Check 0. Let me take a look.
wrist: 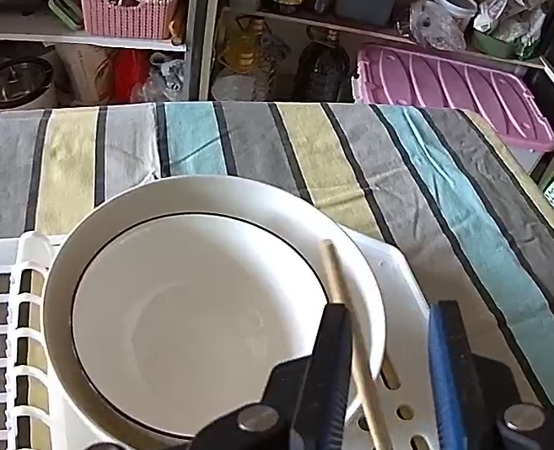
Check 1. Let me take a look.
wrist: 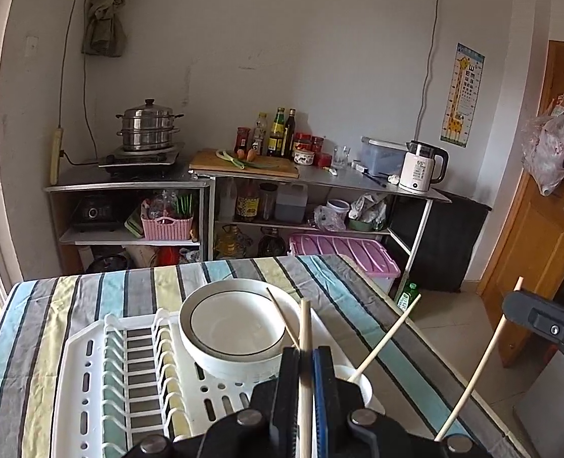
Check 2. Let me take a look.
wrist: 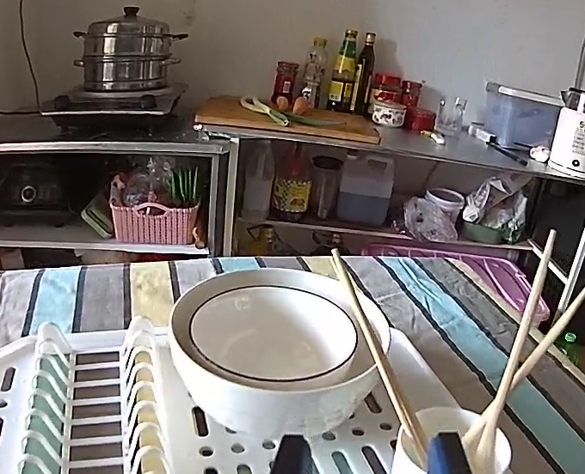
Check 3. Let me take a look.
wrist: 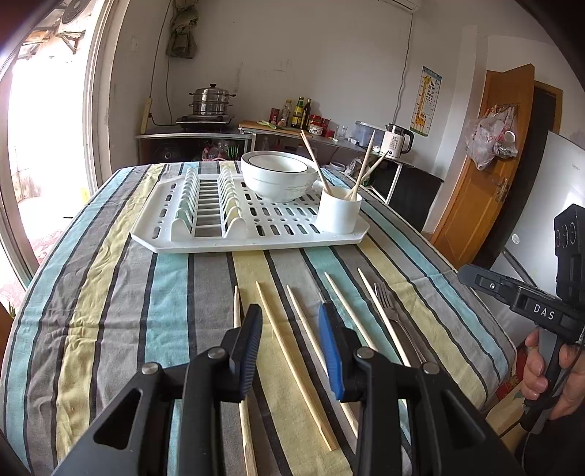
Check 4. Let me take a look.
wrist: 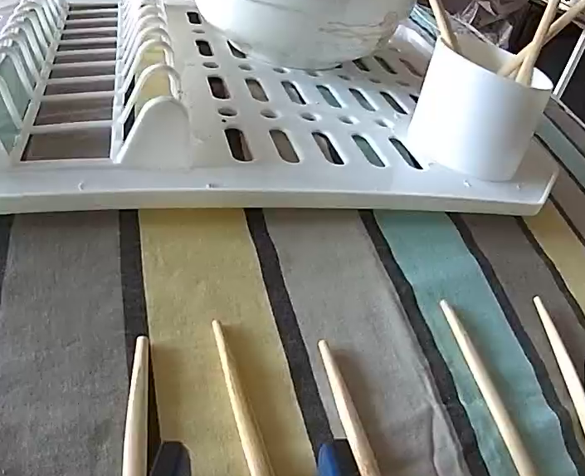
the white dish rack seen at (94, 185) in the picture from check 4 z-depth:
7.4in
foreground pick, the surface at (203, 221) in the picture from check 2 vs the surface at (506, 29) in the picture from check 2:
the surface at (203, 221) in the picture from check 2
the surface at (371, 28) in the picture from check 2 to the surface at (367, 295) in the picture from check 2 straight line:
47.8in
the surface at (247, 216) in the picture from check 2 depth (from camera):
62.4in
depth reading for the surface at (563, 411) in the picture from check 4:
6.9in
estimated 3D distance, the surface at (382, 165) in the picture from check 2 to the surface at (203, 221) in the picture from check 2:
22.7in
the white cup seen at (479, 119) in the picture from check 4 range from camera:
9.6in
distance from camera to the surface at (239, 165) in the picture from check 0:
15.8in
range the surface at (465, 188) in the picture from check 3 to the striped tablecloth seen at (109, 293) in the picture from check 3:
91.2in
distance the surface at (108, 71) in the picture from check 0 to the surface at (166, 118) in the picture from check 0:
41.8in
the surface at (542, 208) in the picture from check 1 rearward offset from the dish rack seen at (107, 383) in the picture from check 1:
40.2in
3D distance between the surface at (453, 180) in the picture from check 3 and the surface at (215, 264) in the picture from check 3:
89.3in
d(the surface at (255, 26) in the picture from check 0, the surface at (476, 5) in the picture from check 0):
25.4in
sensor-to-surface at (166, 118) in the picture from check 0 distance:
16.8in
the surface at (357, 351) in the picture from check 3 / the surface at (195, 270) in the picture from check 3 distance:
8.9in
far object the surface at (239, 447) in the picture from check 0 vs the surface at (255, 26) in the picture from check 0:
the surface at (255, 26) in the picture from check 0
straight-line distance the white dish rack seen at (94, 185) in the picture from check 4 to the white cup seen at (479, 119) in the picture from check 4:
7.2in
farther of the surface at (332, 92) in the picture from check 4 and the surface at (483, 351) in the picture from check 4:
the surface at (332, 92) in the picture from check 4
